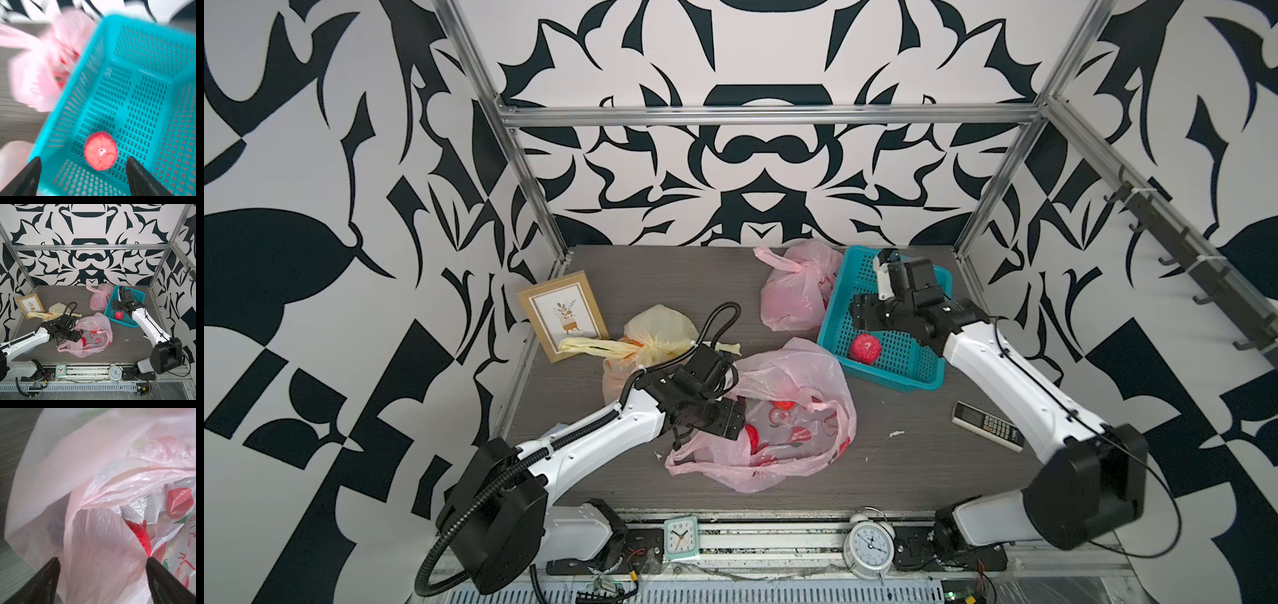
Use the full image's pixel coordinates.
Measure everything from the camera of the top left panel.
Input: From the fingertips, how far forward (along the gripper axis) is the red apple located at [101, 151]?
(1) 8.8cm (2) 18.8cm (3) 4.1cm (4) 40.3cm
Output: (1)
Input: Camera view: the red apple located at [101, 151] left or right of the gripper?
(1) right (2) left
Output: (1)
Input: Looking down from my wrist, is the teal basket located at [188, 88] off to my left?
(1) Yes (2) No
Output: (2)
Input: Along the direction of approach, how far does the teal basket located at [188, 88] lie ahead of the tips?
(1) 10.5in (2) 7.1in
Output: (2)
